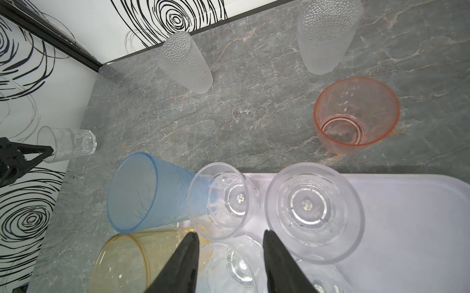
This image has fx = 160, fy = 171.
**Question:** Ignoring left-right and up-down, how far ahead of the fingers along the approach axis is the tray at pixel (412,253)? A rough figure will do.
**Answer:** 5 cm

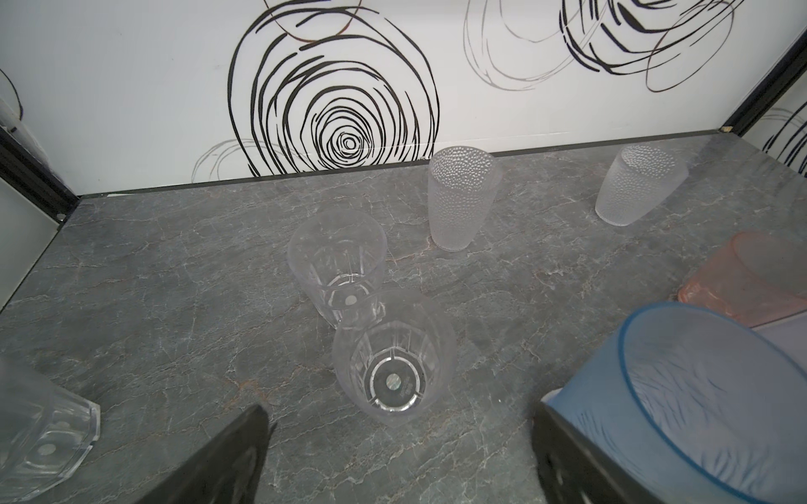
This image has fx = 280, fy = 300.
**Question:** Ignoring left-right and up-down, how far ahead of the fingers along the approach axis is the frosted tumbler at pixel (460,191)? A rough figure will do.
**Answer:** 21 cm

